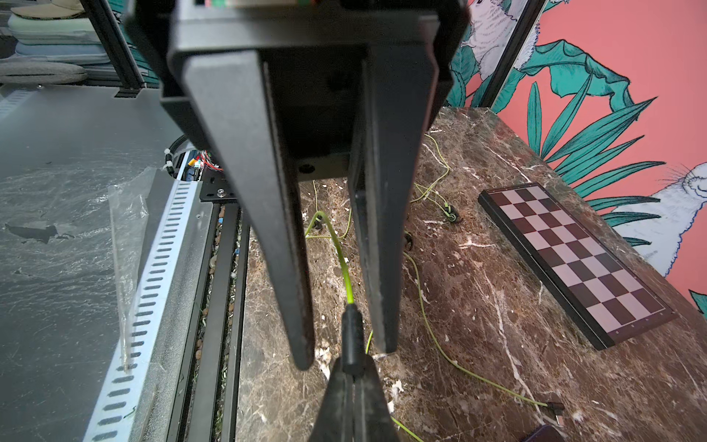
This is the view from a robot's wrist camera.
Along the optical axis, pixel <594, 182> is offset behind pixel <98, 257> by 230 mm.
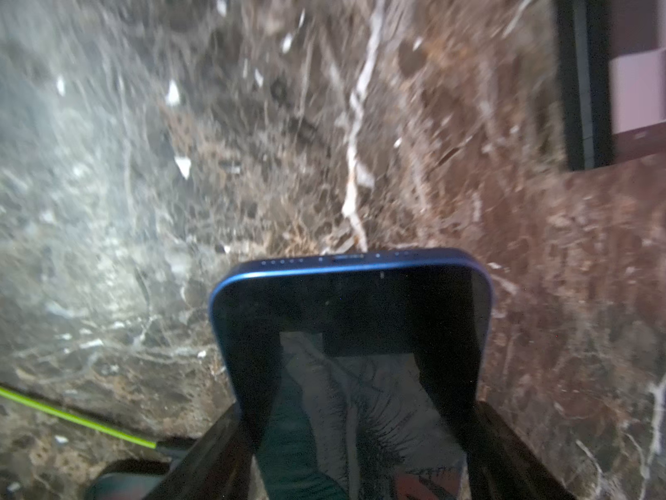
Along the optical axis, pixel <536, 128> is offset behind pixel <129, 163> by 27 mm.
